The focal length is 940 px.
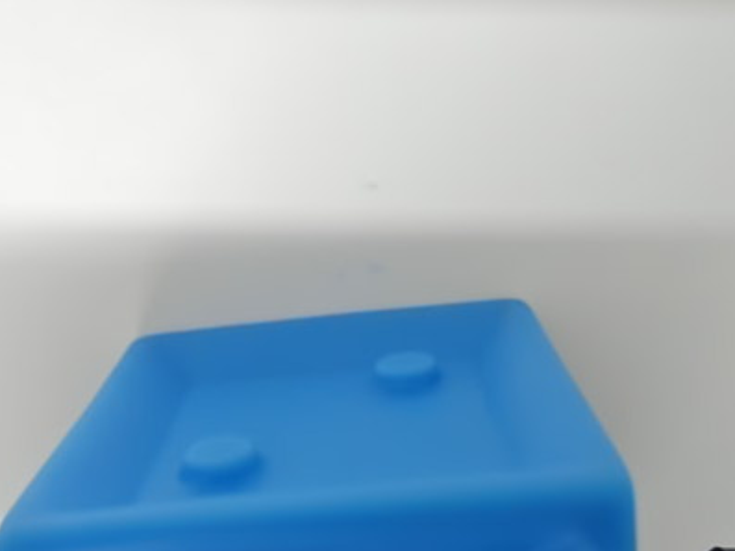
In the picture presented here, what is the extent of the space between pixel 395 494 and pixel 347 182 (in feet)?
0.170

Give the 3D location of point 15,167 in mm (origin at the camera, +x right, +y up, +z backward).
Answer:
(-46, 14, -123)

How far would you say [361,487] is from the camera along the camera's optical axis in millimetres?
85

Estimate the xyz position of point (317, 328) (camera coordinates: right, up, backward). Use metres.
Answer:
(-0.007, -0.007, -0.126)

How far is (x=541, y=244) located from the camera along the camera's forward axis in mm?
126

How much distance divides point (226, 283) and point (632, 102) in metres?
0.058

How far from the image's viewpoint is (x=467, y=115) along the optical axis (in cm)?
12.2

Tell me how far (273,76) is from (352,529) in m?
0.063

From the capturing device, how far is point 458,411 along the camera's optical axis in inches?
3.93

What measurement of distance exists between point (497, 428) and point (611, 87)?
0.051 m

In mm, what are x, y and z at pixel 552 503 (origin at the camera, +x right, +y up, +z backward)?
(16, -20, -82)

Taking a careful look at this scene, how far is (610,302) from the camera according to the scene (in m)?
0.128

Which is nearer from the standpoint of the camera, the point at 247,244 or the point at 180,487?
the point at 180,487

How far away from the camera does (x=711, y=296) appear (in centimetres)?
12.8

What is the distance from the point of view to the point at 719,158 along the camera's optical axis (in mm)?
124

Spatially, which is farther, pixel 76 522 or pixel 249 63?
pixel 249 63

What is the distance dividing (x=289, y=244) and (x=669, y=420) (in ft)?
0.193

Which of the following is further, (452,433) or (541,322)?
(541,322)

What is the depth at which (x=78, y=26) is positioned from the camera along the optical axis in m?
0.119

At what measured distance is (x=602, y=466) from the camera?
0.278 feet

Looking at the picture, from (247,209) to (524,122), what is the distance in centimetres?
3.8
